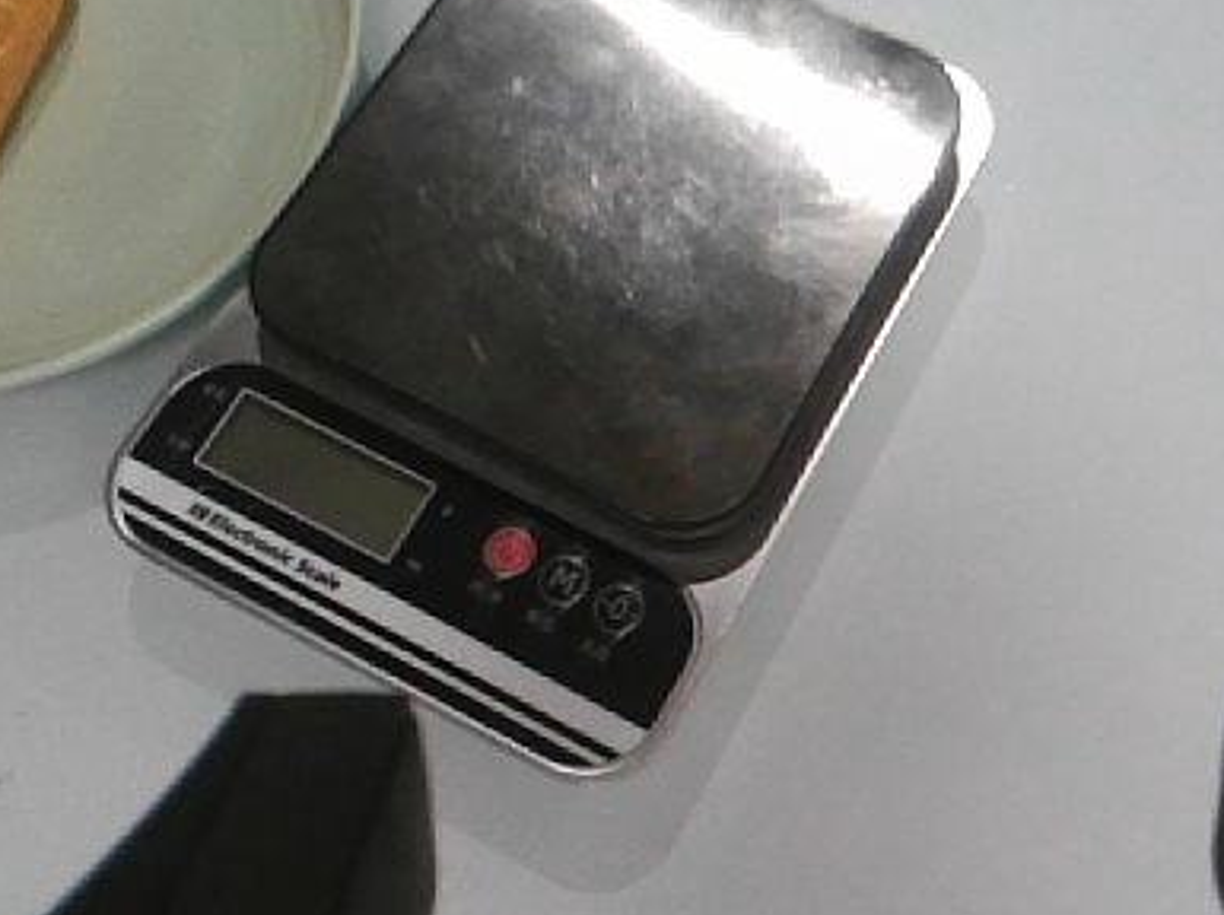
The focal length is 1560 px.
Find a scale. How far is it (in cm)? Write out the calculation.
Pixel: (503, 420)
Endpoints: (308, 178), (816, 456)
Apparent size = √((816 − 308)² + (456 − 178)²) = 579 px
True size ≈ 14.0 cm
Depth = focal length × true size / apparent size = 1560 × 14.0 / 579 = 37.7 cm
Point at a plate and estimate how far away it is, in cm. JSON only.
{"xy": [195, 87], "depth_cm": 42.8}
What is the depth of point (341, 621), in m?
0.354
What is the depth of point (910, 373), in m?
0.405
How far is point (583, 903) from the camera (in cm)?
35.3
